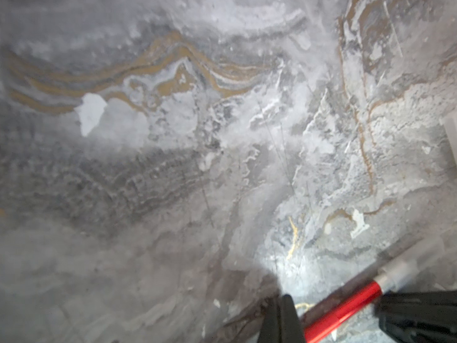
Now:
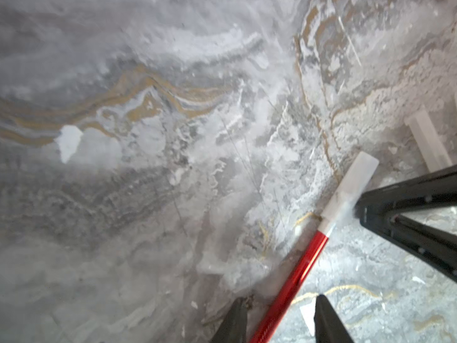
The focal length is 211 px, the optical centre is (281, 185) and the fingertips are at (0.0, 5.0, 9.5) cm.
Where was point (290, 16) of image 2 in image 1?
out of view
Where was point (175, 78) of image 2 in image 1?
[212, 51]
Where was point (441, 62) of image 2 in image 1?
out of view
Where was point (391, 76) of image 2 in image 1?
[430, 71]
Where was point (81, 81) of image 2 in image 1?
[108, 44]
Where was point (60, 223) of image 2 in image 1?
[76, 205]
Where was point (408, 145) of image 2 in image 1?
[441, 146]
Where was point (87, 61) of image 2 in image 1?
[117, 21]
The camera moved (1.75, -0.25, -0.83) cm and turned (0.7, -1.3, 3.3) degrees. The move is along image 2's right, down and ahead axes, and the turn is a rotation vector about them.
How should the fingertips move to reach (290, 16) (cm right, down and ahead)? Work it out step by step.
Same point in image 1: out of view, so can't triangulate
Estimated depth ≈ 10.3 cm
Right of the camera ≈ 0.5 cm
Down from the camera ≈ -7.7 cm
Offset = (right, down, depth) − fingertips = (0.5, -7.7, 10.3) − (0.0, 5.0, 9.5) = (0.5, -12.7, 0.8) cm
Between the fingers? no
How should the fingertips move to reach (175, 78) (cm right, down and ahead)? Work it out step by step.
Same point in image 1: (212, 51)
Lens distortion: small
Corrected for the turn = (212, 51) rotated by (-0.7, 1.3, -3.3) degrees = (210, 60)
Disparity in x = 210 − 175 = 35 px
Pixels from centre = 210 − 281 = -71 px
Depth = (focal length × move right − pixels from centre × move ahead) / disparity = (211 × 1.75 − (-71) × (-0.83)) / 35 = (369.25 − 58.93) / 35 = 310.32 / 35 = 8.9 cm
Right of the camera ≈ -4.4 cm
Down from the camera ≈ -4.2 cm
Offset = (right, down, depth) − fingertips = (-4.4, -4.2, 8.9) − (0.0, 5.0, 9.5) = (-4.4, -9.2, -0.6) cm
Between the fingers? no
